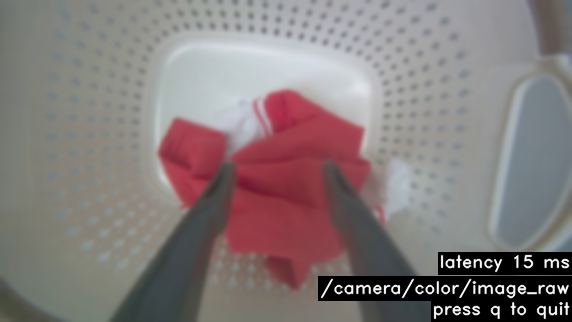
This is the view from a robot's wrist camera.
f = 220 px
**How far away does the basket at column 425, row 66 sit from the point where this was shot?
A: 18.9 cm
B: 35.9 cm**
A

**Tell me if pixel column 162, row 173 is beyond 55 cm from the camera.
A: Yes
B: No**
B

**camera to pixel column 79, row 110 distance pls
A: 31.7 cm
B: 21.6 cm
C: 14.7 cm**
C

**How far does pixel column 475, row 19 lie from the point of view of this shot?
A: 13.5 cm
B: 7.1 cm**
A

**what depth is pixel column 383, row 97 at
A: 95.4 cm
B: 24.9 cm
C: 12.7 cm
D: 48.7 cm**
B

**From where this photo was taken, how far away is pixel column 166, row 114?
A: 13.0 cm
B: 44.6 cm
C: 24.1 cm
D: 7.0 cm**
C

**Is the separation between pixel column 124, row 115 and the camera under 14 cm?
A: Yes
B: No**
B

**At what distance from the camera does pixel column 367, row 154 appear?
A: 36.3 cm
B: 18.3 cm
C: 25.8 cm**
C

